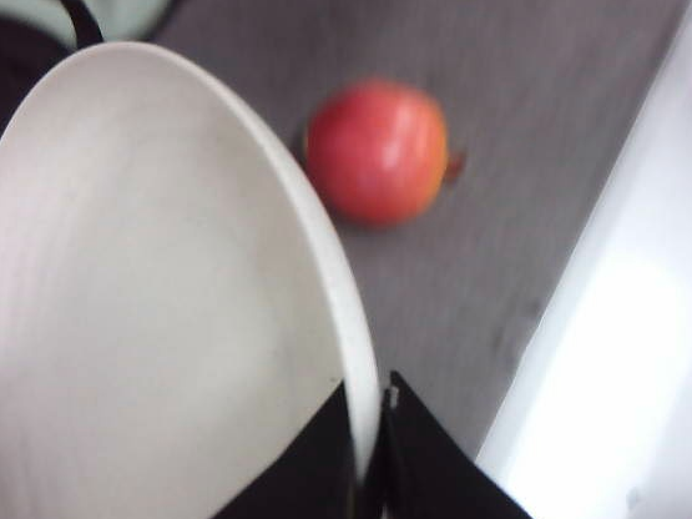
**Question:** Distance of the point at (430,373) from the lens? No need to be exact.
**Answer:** 33 cm.

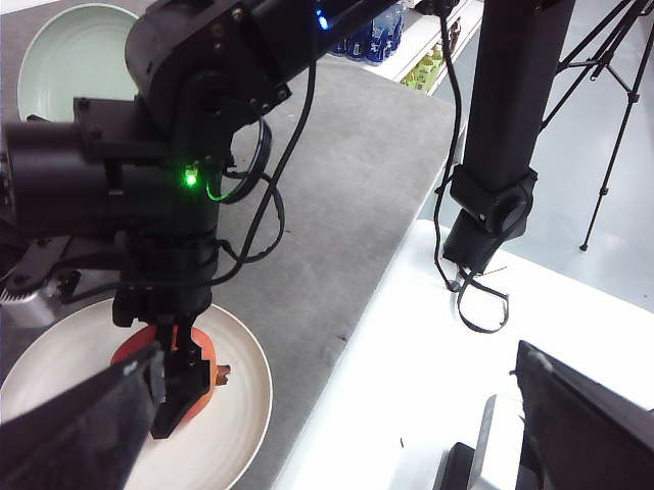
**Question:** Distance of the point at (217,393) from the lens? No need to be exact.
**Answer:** 40 cm.

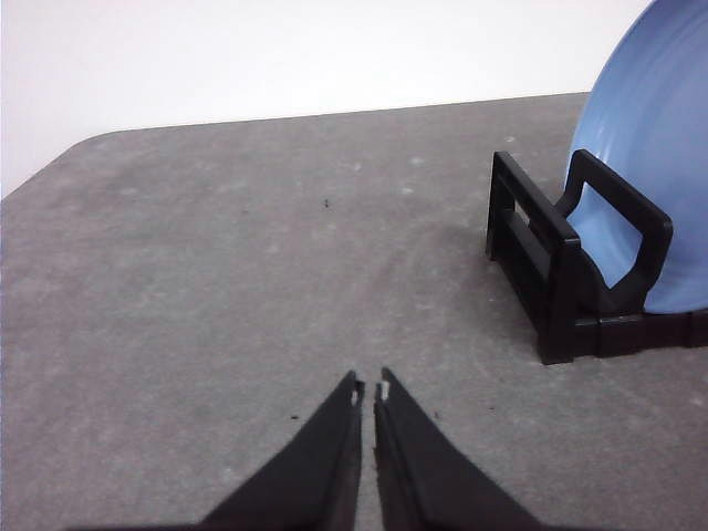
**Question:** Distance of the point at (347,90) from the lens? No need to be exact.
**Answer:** 69 cm.

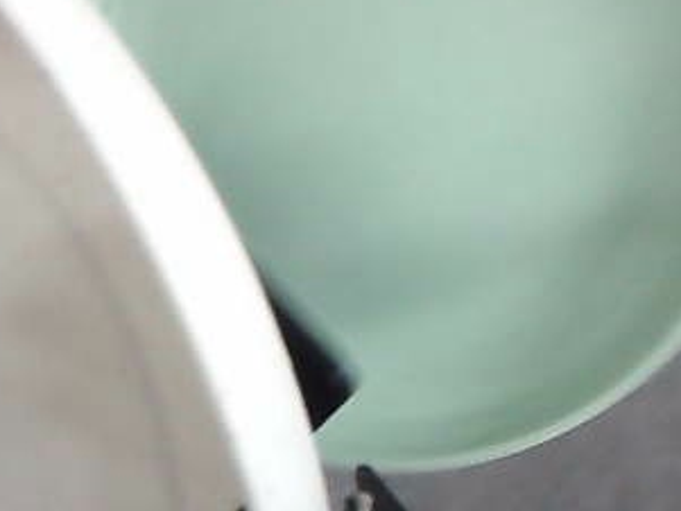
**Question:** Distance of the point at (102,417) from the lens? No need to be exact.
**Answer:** 15 cm.

